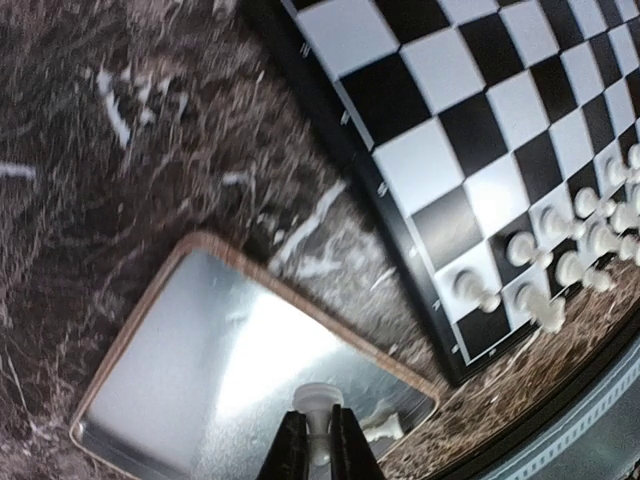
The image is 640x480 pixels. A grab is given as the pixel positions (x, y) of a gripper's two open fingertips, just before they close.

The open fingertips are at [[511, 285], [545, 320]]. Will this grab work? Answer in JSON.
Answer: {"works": true}

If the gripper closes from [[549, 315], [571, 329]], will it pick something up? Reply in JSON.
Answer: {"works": false, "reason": "misses"}

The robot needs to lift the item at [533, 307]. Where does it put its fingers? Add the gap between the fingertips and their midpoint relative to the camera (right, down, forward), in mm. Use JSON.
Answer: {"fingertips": [[528, 321], [539, 279]], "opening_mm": 25, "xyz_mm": [120, 32, 157]}

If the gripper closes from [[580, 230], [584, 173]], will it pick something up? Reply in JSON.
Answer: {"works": true}

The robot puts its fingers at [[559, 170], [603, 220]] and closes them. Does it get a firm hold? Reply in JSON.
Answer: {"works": false, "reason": "blocked"}

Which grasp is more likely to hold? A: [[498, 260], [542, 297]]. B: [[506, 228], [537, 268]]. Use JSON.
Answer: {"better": "B", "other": "slips"}

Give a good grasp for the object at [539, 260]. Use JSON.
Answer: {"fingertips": [[509, 231], [535, 267]]}

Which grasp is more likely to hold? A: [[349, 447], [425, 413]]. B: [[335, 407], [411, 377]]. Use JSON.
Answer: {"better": "A", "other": "misses"}

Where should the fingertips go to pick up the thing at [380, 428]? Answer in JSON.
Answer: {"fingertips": [[343, 453], [430, 408]]}

